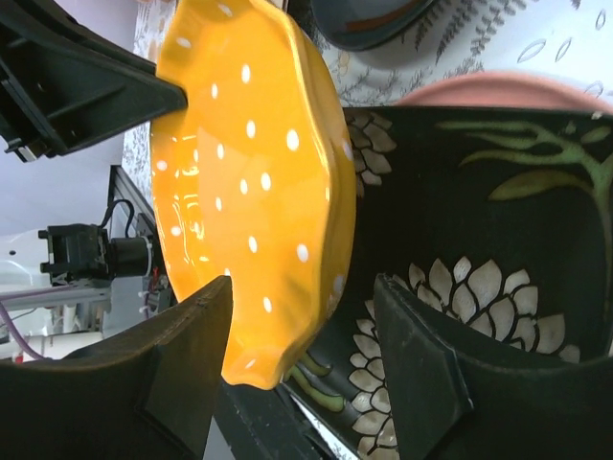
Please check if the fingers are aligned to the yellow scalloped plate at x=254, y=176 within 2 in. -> Yes
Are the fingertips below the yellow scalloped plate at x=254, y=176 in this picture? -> Yes
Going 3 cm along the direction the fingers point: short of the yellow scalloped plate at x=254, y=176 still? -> Yes
